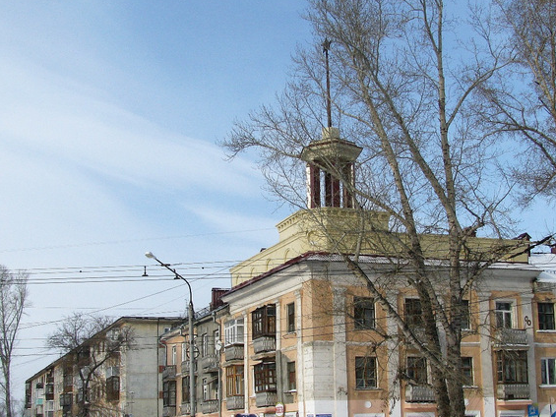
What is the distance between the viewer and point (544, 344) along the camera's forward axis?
4513 cm

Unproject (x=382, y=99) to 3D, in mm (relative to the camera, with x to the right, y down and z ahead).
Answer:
(3896, -4048, 29821)

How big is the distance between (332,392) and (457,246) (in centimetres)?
1372

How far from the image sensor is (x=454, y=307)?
28.8 m

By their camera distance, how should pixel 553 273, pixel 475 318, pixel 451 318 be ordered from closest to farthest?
pixel 451 318 → pixel 475 318 → pixel 553 273

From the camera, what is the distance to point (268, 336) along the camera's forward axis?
44.2 metres

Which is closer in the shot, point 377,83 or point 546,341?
point 377,83

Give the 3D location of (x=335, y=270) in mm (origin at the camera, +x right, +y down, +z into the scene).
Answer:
(2781, 3047, 38542)

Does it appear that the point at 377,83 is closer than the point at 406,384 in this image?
Yes

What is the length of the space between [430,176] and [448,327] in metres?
5.64

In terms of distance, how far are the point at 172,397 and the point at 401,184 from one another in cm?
4088

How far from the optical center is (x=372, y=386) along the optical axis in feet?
134

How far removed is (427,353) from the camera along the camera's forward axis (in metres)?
29.1

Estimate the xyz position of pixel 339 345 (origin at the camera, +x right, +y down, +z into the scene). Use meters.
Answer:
(3.19, 7.06, 40.49)

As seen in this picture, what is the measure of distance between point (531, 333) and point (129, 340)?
33.1 meters

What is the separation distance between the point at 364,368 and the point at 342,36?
59.9 feet

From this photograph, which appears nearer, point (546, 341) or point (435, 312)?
point (435, 312)

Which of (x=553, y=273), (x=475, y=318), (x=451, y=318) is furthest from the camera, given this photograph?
(x=553, y=273)

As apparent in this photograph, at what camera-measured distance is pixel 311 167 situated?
3599 centimetres

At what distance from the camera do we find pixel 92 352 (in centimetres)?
6357

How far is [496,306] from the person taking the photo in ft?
145

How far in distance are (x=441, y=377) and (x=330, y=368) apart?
10.9 metres

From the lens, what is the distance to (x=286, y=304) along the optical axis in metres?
43.4
